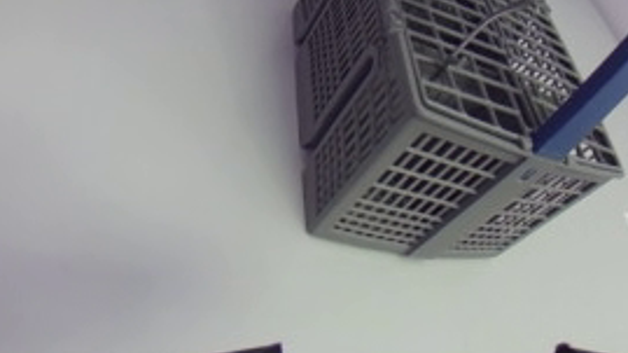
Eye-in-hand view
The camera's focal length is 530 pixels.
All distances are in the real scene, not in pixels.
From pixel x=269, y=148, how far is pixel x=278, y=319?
110 mm
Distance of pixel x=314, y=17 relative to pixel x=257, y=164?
119 mm
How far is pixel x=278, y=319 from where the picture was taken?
268 mm
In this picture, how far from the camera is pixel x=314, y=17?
365 mm
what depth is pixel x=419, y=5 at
275 mm
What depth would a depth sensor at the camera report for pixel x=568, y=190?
274 mm
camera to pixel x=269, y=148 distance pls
330 mm
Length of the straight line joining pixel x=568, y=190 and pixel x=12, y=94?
324 mm
